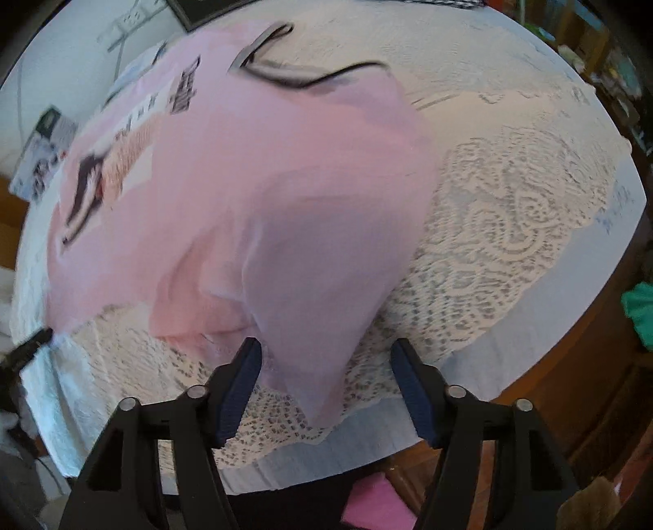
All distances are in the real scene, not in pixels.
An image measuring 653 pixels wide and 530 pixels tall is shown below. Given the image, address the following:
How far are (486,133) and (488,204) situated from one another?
0.065 meters

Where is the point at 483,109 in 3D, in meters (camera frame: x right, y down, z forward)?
(0.131, -0.136, 0.143)

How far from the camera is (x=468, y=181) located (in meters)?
0.138

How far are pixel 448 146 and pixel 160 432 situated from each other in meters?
0.217

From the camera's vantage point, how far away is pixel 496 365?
4.81 inches

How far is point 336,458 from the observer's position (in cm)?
12.9

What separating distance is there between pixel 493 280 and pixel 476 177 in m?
0.069

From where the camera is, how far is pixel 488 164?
13.7 centimetres

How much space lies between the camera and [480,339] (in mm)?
126

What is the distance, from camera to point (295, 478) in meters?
0.130

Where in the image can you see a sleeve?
(318, 265)

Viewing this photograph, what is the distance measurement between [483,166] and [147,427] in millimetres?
228

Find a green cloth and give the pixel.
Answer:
(638, 310)

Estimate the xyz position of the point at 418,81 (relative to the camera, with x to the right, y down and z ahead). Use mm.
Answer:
(79, -164, 156)

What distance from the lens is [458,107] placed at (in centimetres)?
14.7

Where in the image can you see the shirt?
(245,183)

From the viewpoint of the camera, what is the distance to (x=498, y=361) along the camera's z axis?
12.2cm
